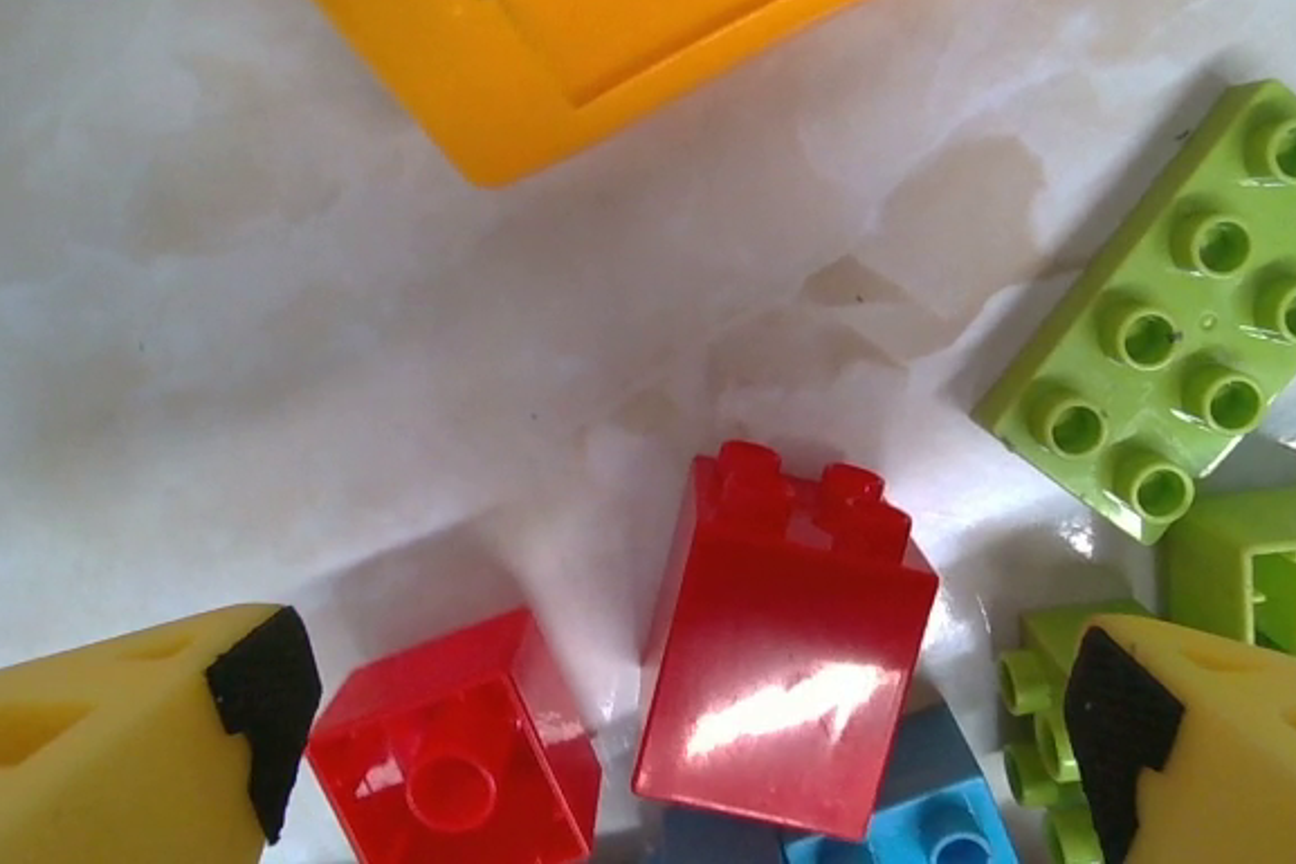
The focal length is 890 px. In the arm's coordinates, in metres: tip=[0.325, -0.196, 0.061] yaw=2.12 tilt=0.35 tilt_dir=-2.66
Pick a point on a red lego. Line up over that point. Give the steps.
Red lego: at (793, 607)
Spot straight below the gripper: (685, 590)
Offset right in the image ≈ 0.014 m
Offset up in the image ≈ -0.002 m
Image right, in the arm's axes = (cos(yaw), sin(yaw)) = (cos(2.12), sin(2.12)) = (-0.522, 0.853)
Image up, in the arm's axes = (-sin(yaw), cos(yaw)) = (-0.853, -0.522)
Move = offset right × image right + offset up × image up = 0.014 × (-0.522, 0.853) + (-0.002) × (-0.853, -0.522) = (-0.006, 0.013) m
New position = tip + move = (0.325, -0.196) + (-0.006, 0.013) = (0.319, -0.183) m
Length of the move = √((-0.006)² + 0.013²) = 0.014 m
Lined up already (within 0.02 m)? 0.014 < 0.02, so yes
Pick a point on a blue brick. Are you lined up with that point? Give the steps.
Blue brick: at (937, 817)
Spot straight below the gripper: (685, 590)
Offset right in the image ≈ 0.037 m
Offset up in the image ≈ -0.039 m
Image right, in the arm's axes = (cos(yaw), sin(yaw)) = (cos(2.12), sin(2.12)) = (-0.522, 0.853)
Image up, in the arm's axes = (-sin(yaw), cos(yaw)) = (-0.853, -0.522)
Move = offset right × image right + offset up × image up = 0.037 × (-0.522, 0.853) + (-0.039) × (-0.853, -0.522) = (0.014, 0.052) m
New position = tip + move = (0.325, -0.196) + (0.014, 0.052) = (0.339, -0.144) m
Length of the move = √(0.014² + 0.052²) = 0.054 m
Lined up (within 0.02 m)? 0.054 ≥ 0.02, so no
